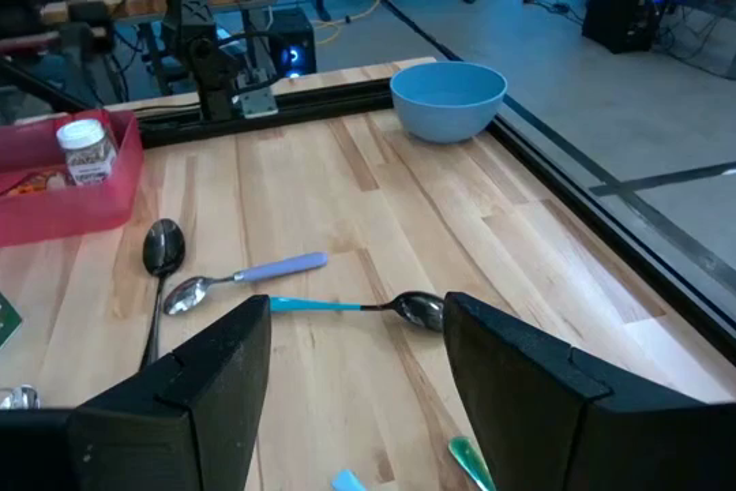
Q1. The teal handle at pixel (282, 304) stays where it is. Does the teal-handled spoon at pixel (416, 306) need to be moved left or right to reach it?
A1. Left.

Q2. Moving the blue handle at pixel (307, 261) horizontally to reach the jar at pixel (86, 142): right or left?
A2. Left.

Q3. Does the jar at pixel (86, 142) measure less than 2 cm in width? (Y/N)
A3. N.

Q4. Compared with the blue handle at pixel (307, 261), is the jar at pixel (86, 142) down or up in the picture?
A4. Up.

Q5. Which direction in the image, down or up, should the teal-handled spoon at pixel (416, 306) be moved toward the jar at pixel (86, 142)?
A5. Up.

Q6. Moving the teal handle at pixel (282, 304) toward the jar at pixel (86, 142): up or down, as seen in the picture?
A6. Up.

